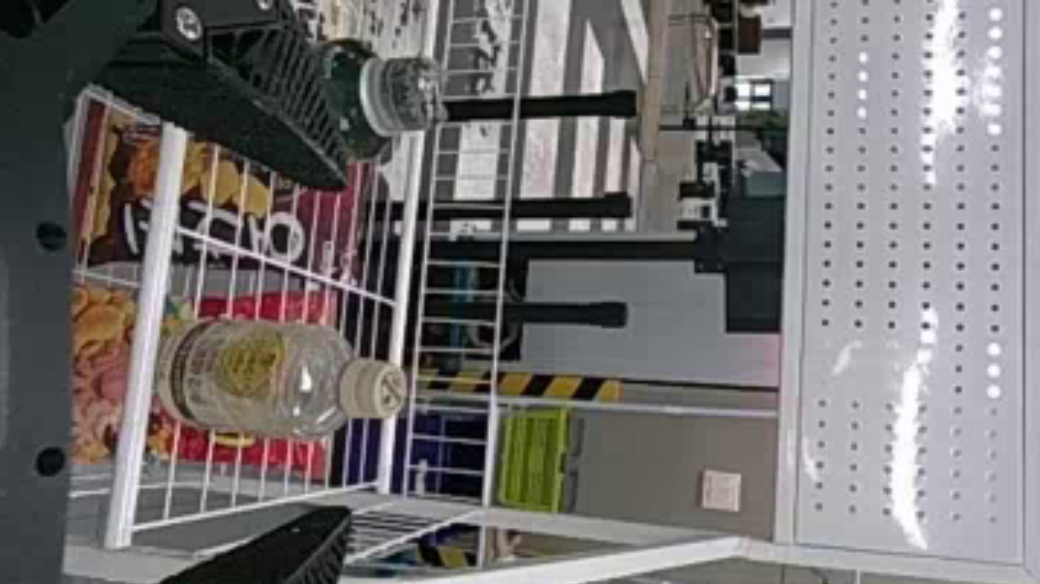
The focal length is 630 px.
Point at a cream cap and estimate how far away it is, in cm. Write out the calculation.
Position in the image: (373, 390)
Endpoints: (341, 387), (405, 387)
Size in pixels = 405 - 341 = 64 px
True size ≈ 3.2 cm
Depth = focal length · true size / size in pixels = 630 · 3.2 / 64 = 31.5 cm
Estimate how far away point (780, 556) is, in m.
0.49
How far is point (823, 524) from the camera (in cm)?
48.3
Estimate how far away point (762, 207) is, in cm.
152.3
